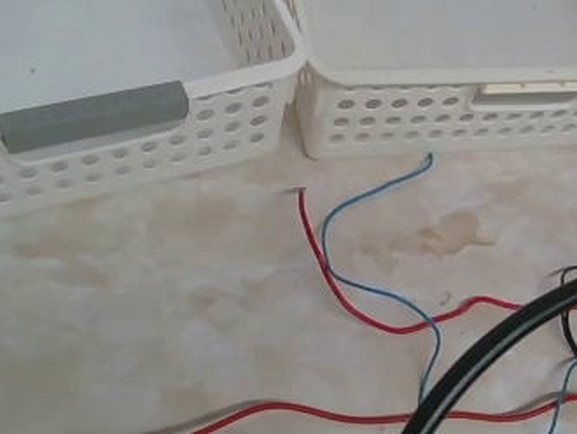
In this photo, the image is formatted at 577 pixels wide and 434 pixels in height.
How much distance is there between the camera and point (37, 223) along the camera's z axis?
14.67 inches

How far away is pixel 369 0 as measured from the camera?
1.610ft

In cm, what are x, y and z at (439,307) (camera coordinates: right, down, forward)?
(8.3, 4.9, 36.7)

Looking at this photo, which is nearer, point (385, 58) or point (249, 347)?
point (249, 347)

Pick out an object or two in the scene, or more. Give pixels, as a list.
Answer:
- red cable (240, 413)
- black cable (572, 289)

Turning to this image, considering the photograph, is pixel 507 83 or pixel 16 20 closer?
pixel 507 83

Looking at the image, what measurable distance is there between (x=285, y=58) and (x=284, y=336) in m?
0.141

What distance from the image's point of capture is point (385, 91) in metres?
0.359

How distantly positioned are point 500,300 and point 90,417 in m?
0.222

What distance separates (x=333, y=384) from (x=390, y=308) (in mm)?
54

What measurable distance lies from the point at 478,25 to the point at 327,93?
193 mm

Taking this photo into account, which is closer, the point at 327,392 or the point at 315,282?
the point at 327,392

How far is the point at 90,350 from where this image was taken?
0.336 meters

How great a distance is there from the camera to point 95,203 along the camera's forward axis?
38.2 cm

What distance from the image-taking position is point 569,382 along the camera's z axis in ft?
1.145

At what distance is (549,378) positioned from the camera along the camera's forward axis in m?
0.349

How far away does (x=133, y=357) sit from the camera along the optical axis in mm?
336

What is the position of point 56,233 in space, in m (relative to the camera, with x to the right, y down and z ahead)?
(-0.120, 0.009, 0.370)
